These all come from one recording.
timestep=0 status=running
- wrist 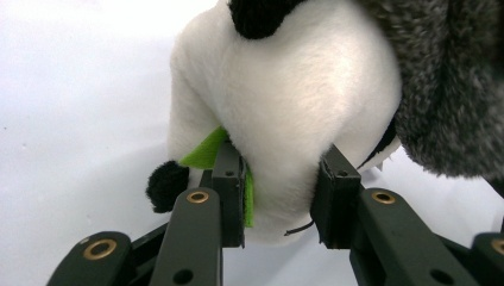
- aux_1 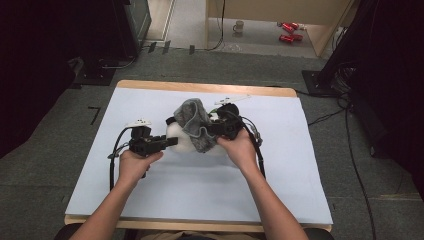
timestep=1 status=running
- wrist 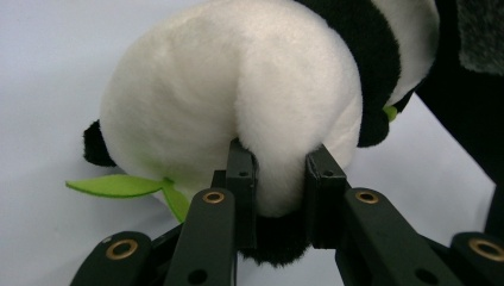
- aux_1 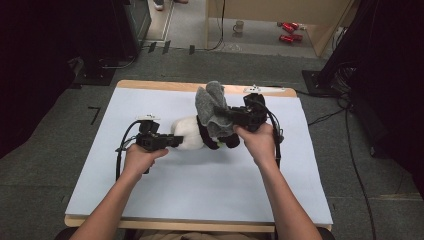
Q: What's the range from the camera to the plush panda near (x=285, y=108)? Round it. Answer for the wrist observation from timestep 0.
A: 8 centimeters from the camera.
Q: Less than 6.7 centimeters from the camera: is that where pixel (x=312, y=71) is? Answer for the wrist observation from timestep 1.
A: nope
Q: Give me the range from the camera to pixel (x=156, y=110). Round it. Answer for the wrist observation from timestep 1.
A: About 10 centimeters.
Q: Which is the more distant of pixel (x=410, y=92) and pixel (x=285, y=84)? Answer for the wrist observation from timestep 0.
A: I'd go with pixel (x=410, y=92).
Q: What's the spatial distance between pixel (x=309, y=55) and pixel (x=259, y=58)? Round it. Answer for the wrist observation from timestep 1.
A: About 2 centimeters.
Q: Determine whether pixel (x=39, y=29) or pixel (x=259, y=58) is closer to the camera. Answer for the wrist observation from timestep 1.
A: Pixel (x=259, y=58) is nearer the lens.
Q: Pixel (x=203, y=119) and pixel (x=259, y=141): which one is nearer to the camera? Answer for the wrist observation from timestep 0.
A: Pixel (x=259, y=141) sits closer.
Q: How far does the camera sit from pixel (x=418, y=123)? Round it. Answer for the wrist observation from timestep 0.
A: 12 centimeters, roughly.
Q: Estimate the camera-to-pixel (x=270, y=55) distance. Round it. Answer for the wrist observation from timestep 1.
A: Roughly 11 centimeters from the viewpoint.
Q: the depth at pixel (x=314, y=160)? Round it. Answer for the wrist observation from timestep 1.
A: 9 centimeters.
